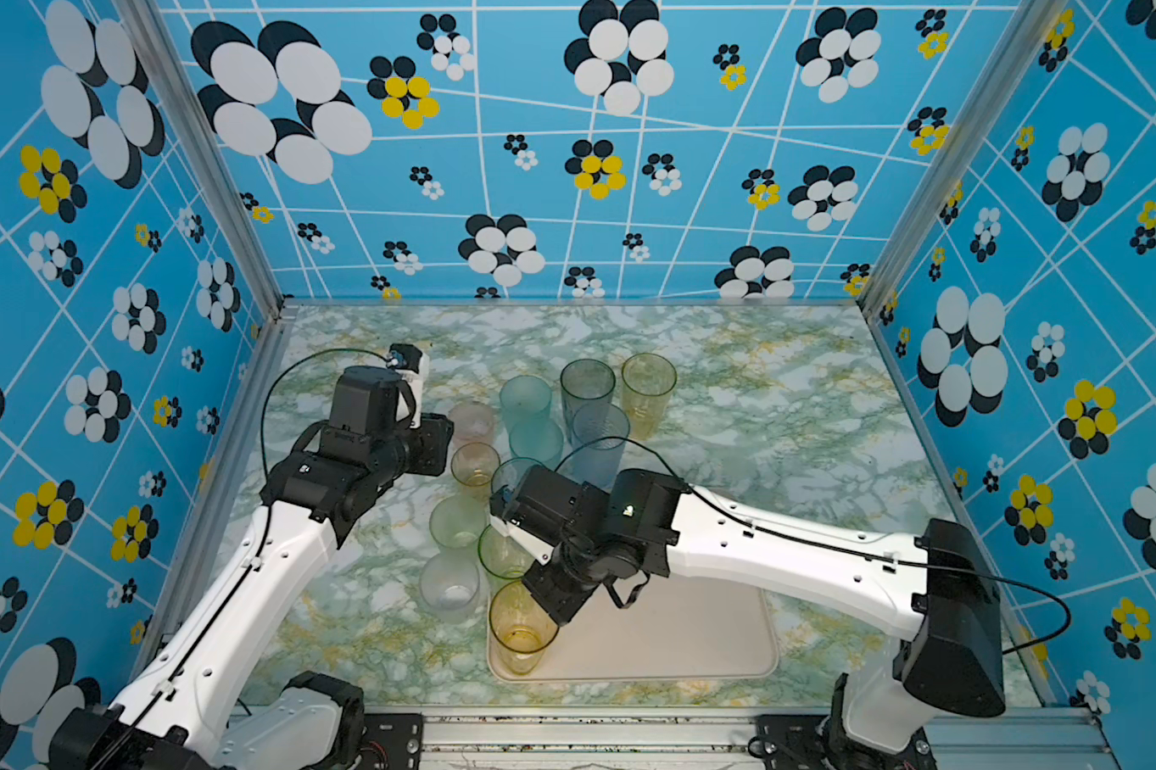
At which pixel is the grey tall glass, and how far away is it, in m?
(584, 382), 0.980 m
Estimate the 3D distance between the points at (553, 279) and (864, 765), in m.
0.88
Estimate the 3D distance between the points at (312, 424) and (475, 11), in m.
0.62
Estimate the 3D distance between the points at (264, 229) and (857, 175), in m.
1.04
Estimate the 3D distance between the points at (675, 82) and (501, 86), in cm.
26.2
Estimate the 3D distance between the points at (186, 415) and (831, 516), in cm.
100.9
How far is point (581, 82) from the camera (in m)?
0.94
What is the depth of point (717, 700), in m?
0.79
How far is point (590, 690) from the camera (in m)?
0.80
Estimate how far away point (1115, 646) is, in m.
0.75
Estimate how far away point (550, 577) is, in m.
0.66
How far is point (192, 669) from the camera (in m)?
0.42
